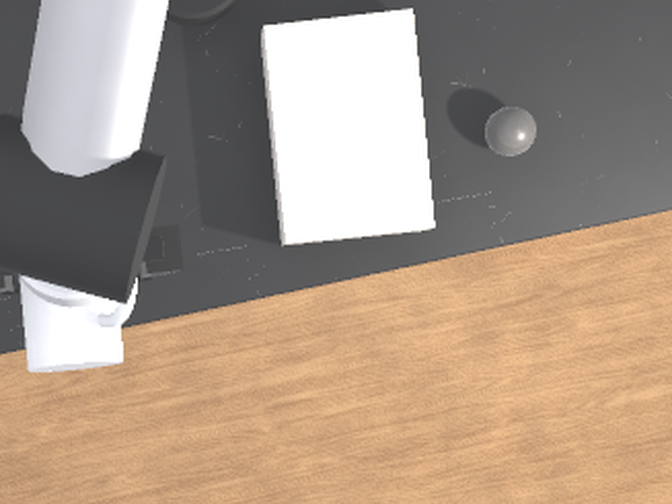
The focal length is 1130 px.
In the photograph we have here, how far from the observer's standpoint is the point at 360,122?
998 mm

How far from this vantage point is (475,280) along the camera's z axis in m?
1.677

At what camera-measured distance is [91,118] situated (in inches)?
18.98

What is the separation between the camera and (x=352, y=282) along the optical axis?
1.656 metres

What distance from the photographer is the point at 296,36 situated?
995 mm

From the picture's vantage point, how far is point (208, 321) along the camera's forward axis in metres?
1.629
